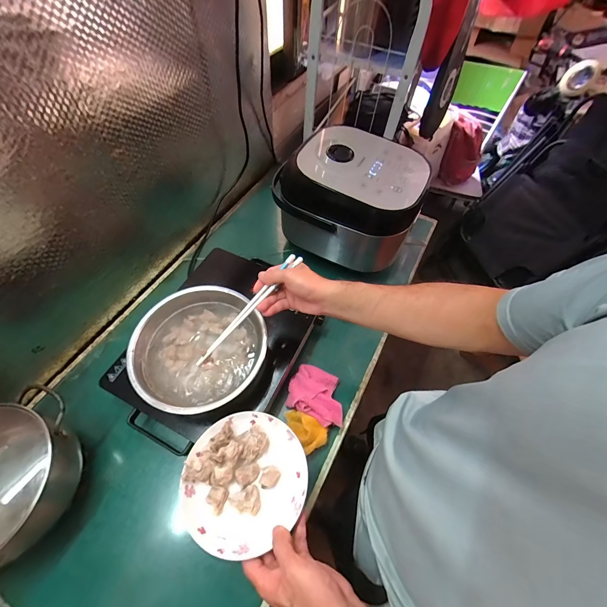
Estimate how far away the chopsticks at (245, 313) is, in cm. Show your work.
Edges: (297, 257), (195, 364)
Physical span ≈ 24.7 cm
Span in pixels = sqrt((297 - 195)^2 + (364 - 257)^2) = 148 px
Focal length ≈ 290 px
Depth = focal length * physical span / span in pixels = 290 * 24.7 / 148 = 48.4 cm
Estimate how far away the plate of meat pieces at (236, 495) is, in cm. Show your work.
Edges: (243, 411), (243, 560)
Physical span ≈ 21.7 cm
Span in pixels = 560 - 411 = 149 px
Depth = focal length * physical span / span in pixels = 290 * 21.7 / 149 = 42.2 cm
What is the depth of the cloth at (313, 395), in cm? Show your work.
Edges: (322, 370), (323, 426)
Physical span ≈ 11.4 cm
Span in pixels = sqrt((323 - 322)^2 + (426 - 370)^2) = 56 px
Depth = focal length * physical span / span in pixels = 290 * 11.4 / 56 = 59.0 cm
